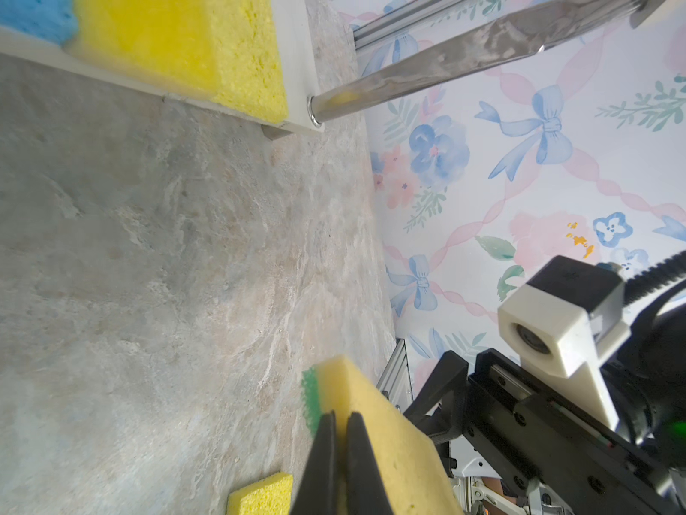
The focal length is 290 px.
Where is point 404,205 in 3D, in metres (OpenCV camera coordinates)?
(0.158, -0.125, 0.756)

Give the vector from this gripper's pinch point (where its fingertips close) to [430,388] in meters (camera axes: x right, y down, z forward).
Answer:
(0.062, 0.031, 0.103)

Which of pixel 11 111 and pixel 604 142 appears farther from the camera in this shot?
pixel 604 142

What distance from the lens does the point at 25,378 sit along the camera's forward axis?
0.147m

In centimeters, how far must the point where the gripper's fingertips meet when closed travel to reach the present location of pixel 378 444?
2.3

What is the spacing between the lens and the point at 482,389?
0.671 ft

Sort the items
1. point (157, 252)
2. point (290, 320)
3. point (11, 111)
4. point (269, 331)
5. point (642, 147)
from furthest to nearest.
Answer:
point (642, 147) > point (290, 320) > point (269, 331) > point (157, 252) > point (11, 111)

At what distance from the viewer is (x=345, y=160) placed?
1.818 feet

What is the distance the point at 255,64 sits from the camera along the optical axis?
21.3 centimetres

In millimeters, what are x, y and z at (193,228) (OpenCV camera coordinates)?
(-128, -23, 245)

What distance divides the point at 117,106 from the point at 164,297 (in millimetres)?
129

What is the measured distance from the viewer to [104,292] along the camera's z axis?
182mm

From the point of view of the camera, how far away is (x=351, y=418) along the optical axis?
86 millimetres

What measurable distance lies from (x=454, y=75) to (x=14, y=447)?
0.380 metres

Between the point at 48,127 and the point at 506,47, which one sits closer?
the point at 48,127

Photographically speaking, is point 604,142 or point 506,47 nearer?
point 506,47

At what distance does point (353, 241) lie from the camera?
553 mm

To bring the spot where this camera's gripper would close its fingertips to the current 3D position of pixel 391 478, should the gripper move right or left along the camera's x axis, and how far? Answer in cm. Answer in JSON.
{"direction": "right", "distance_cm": 2.0}

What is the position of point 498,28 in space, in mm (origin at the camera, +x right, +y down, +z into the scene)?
(128, -177, 244)

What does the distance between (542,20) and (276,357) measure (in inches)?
14.76

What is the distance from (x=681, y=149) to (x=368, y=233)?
1.888 feet

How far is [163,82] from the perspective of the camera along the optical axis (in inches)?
6.04

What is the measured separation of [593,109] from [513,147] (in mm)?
139

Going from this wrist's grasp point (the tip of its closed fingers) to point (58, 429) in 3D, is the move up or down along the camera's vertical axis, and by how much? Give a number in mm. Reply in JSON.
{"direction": "down", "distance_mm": 37}

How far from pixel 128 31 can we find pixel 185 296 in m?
0.164

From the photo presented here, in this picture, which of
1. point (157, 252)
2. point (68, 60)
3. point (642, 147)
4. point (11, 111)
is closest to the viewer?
point (68, 60)

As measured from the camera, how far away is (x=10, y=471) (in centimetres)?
13.8
